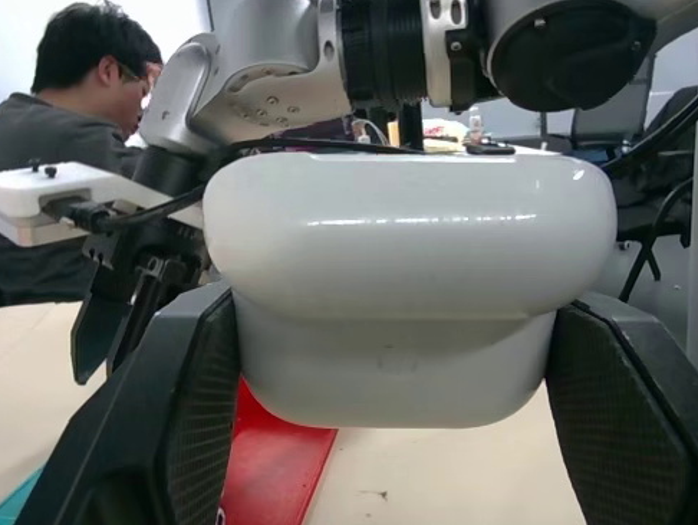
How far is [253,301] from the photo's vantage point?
0.082 meters

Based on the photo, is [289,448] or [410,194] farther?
[289,448]

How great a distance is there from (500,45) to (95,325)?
0.244 metres

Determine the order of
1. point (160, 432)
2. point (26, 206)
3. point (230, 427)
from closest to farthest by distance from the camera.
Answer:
point (160, 432), point (230, 427), point (26, 206)

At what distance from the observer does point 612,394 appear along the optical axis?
0.072m

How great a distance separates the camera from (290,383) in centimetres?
9.0

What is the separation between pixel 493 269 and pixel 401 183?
0.016m

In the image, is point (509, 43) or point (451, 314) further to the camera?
point (509, 43)

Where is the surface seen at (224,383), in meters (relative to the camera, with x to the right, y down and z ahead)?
(-0.018, 0.018, 0.083)

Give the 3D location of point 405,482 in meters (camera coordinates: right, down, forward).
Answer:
(0.028, 0.109, 0.279)

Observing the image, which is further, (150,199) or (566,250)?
(150,199)

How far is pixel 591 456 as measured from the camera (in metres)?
0.077

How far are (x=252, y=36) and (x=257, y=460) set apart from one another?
212 millimetres

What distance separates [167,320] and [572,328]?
0.194ft

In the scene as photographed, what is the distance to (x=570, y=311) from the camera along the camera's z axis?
0.277 ft

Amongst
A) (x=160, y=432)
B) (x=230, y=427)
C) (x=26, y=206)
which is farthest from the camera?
(x=26, y=206)

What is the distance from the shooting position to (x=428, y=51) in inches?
10.80

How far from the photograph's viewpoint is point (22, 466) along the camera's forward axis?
1.047 feet

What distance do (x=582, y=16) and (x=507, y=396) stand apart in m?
0.214

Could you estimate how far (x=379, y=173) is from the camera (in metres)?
0.076

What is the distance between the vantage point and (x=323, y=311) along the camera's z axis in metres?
0.078

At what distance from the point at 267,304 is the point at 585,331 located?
45 millimetres

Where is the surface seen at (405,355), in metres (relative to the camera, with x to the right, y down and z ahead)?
(0.009, 0.014, 0.086)
